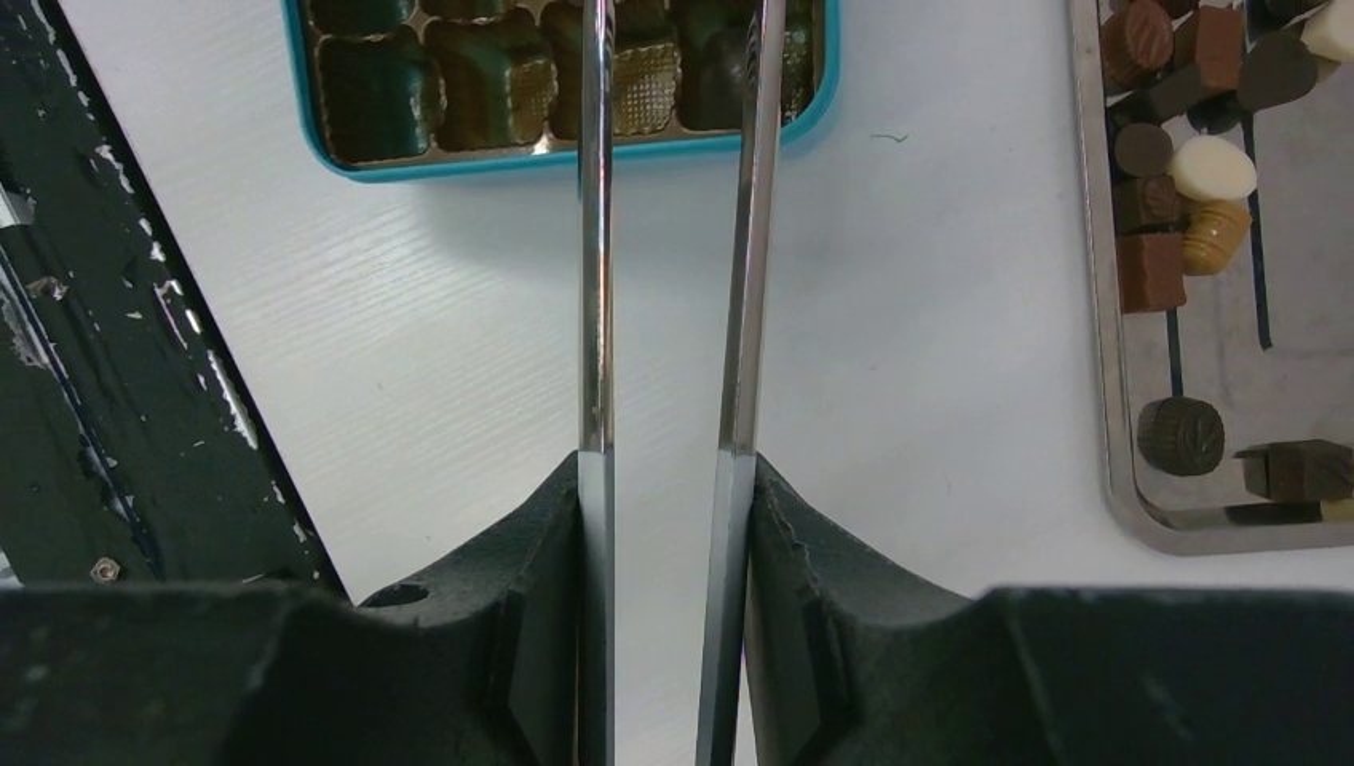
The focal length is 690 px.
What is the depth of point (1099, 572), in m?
0.314
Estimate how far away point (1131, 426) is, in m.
0.313
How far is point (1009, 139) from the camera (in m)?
0.317
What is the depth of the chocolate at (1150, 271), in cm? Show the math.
Real size ~ 3.3 cm
Edges: (1149, 235), (1153, 310)
Size in pixels = sqrt((1153 - 1149)**2 + (310 - 235)**2) = 75 px
Distance from the camera = focal length * real size / size in pixels = 690 * 3.3 / 75 = 30.4 cm
